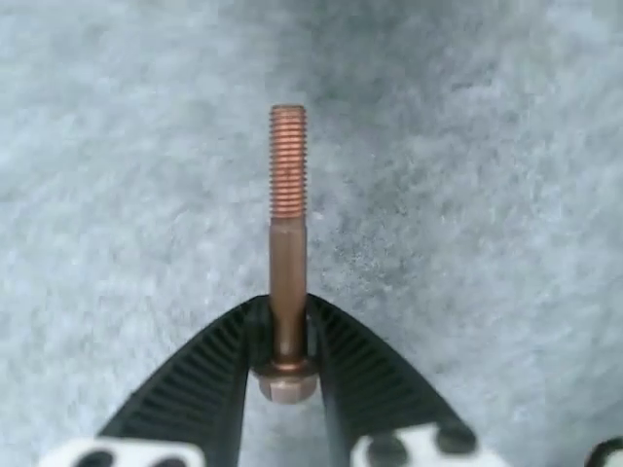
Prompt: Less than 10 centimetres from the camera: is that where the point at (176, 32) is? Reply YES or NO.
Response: NO.

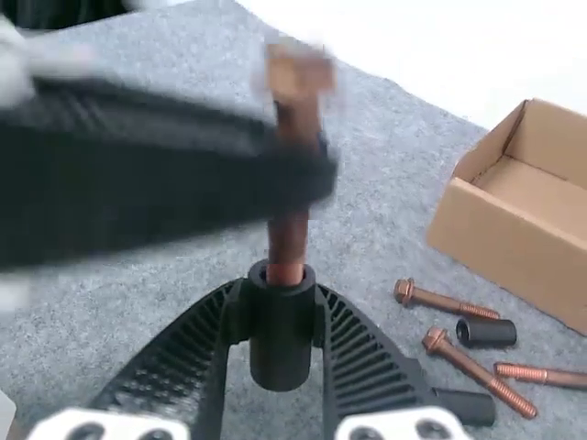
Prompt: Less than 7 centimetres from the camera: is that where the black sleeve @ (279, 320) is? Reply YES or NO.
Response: NO.

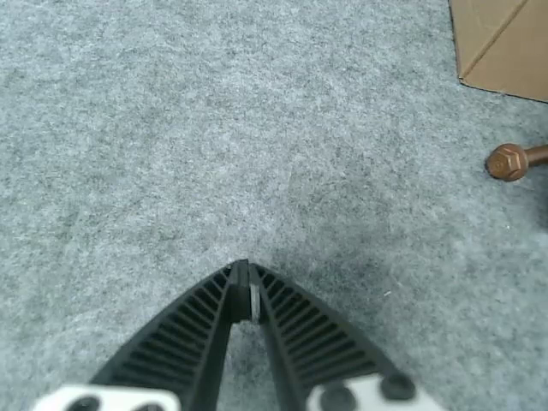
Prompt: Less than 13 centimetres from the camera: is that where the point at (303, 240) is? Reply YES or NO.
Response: NO.

